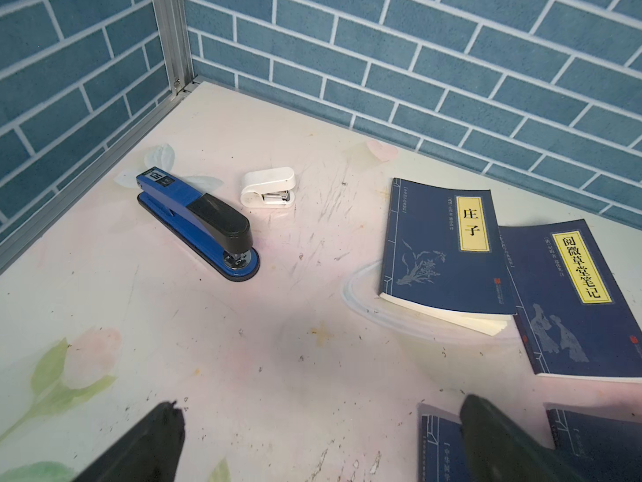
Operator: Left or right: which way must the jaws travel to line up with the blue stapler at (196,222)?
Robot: Left.
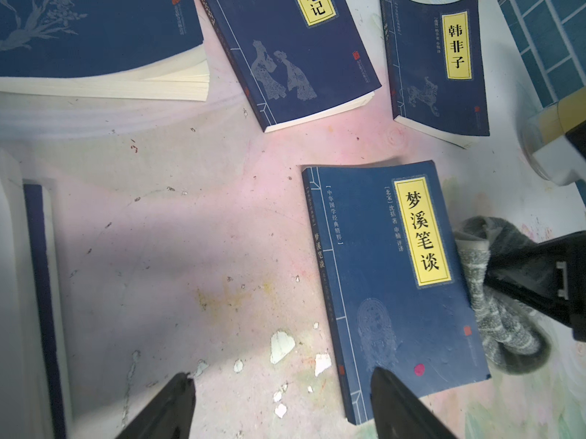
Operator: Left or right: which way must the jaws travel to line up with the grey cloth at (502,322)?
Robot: Right.
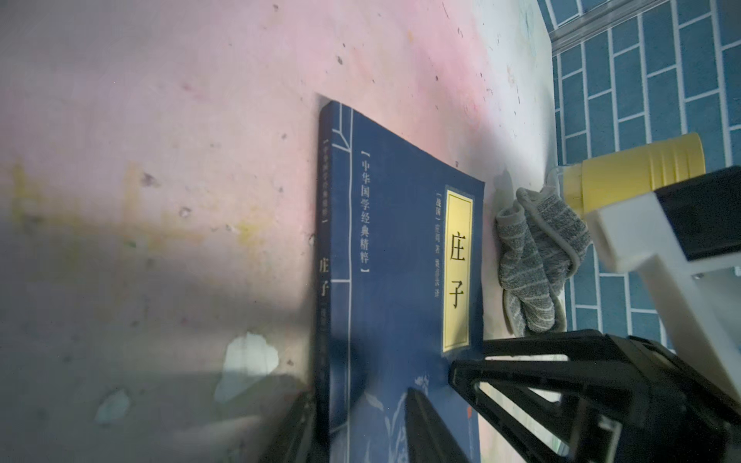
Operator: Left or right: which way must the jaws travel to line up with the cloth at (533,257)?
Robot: Right.
